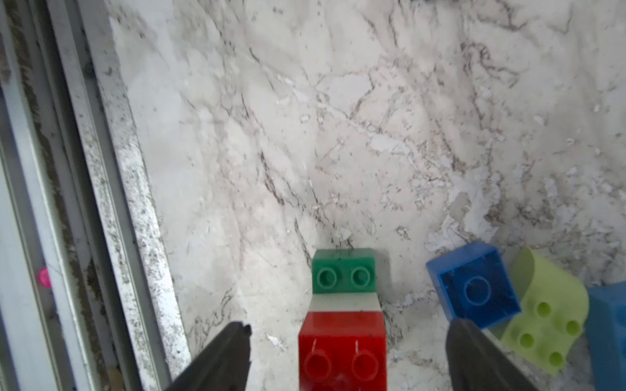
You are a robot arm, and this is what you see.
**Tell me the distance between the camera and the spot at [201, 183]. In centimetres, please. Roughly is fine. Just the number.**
17

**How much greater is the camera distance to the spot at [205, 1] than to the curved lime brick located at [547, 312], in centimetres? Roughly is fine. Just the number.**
4

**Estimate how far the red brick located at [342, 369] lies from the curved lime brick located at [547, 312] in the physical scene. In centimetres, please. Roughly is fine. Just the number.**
11

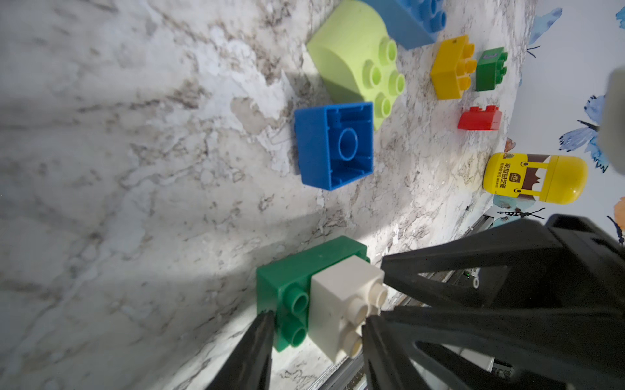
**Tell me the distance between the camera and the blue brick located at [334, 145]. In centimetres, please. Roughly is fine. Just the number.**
9

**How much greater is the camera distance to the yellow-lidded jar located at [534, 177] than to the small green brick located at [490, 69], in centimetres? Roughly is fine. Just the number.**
10

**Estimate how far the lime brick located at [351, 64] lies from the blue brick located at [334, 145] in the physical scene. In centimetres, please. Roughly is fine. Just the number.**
3

